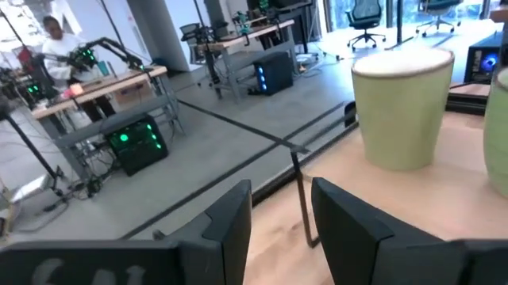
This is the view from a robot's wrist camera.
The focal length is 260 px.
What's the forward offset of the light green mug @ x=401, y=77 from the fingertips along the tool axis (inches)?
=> Projected onto the approach axis, the distance from the fingertips to the light green mug @ x=401, y=77 comes to 6.2 inches.
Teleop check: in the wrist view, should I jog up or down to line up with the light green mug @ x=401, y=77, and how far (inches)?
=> Looking through the wrist camera, the vertical separation between the gripper's forward line and the light green mug @ x=401, y=77 is 1.3 inches up.
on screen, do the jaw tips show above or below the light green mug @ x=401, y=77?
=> The jaw tips appear below the light green mug @ x=401, y=77 in the camera image.
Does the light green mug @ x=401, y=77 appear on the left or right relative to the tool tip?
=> Aligning the TCP with the light green mug @ x=401, y=77 requires a shift to the right.
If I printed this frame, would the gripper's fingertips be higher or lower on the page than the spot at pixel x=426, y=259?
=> The gripper's fingertips are higher in the frame.
